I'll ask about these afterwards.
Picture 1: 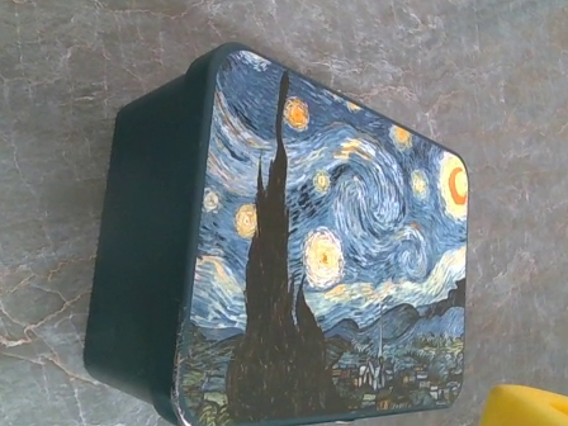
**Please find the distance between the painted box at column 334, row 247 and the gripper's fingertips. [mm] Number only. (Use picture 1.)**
111

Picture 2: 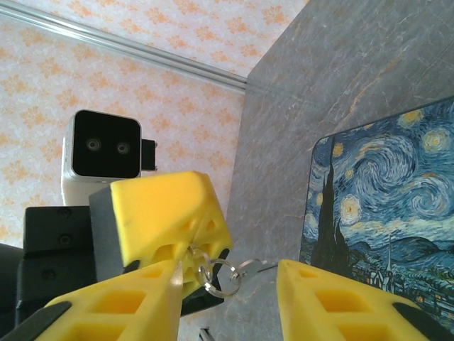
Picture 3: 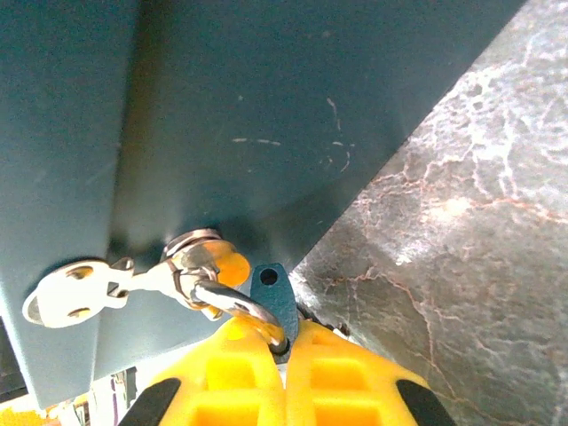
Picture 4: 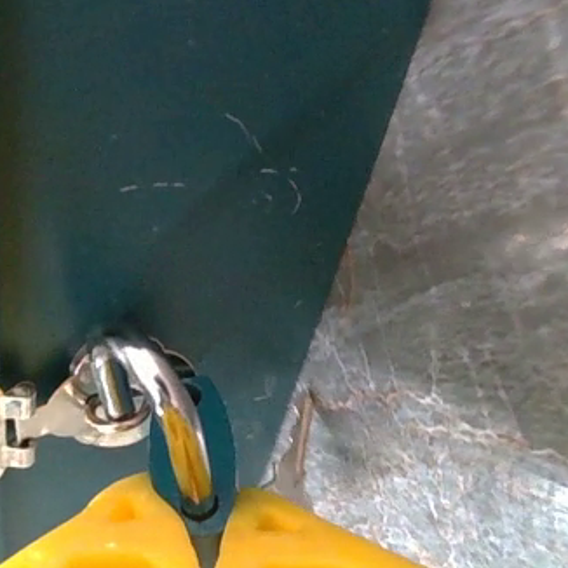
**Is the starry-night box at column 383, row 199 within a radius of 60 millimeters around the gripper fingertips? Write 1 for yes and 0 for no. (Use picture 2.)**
0

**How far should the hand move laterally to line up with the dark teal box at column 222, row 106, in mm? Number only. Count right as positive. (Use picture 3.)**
-10

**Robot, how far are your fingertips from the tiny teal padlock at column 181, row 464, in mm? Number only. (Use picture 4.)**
15

